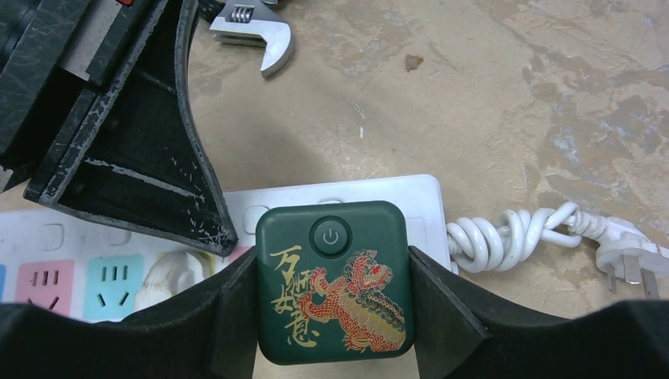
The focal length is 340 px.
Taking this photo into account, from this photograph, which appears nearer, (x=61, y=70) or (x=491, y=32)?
(x=61, y=70)

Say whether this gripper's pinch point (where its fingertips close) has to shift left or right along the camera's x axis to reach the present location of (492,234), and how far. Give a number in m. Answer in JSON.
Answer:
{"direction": "right", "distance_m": 0.084}

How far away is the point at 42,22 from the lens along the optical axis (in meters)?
0.103

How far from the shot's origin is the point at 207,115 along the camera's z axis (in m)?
0.264

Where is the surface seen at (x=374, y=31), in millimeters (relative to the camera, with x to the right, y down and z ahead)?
(27, -133, 278)

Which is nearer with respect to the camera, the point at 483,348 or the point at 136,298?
the point at 483,348

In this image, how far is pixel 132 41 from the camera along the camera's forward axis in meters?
0.118

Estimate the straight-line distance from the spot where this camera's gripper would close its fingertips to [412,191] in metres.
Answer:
0.060

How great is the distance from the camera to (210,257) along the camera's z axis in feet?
0.594

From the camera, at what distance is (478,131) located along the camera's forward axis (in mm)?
238

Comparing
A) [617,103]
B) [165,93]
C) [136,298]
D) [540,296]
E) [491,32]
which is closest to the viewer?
[165,93]

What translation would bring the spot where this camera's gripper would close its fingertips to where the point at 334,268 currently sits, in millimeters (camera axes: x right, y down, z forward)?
(0, 0, -28)

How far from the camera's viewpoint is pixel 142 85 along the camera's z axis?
0.437 feet

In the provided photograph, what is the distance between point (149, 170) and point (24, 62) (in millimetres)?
53

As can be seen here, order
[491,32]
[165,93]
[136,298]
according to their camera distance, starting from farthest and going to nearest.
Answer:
[491,32] > [136,298] > [165,93]

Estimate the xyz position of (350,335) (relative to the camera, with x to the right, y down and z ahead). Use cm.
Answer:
(0.3, 4.8, 11.7)

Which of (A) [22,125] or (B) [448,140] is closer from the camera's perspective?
(A) [22,125]

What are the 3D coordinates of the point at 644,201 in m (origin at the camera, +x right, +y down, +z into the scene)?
(0.189, 0.005, 0.211)

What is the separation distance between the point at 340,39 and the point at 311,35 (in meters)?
0.025

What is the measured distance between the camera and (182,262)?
17.4 centimetres

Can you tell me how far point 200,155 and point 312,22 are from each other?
0.190 meters

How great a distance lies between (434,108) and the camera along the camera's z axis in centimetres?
24.8

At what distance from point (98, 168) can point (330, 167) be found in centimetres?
13.7

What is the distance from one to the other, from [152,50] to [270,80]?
0.478 feet

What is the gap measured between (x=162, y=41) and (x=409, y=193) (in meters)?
0.131

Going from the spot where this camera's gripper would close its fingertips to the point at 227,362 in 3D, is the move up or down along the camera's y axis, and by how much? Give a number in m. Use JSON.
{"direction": "down", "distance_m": 0.020}

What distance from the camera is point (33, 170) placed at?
0.123m
